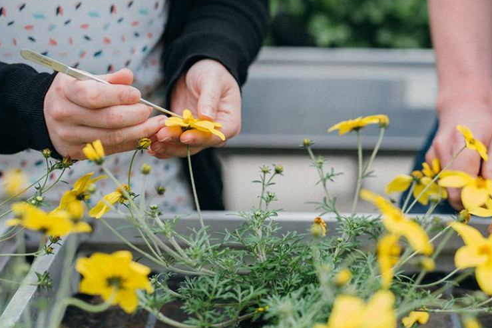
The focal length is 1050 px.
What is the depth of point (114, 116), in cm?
85.0
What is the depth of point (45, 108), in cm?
87.8
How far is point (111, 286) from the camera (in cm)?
69.8
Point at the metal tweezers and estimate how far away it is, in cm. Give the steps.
Pixel: (79, 75)
Edges: (21, 51), (181, 117)
Size in the image = √((181 − 21)² + (117 − 51)²) = 173 px
True size ≈ 13.8 cm
Depth = focal length × true size / size in the image = 1050 × 13.8 / 173 = 83.8 cm
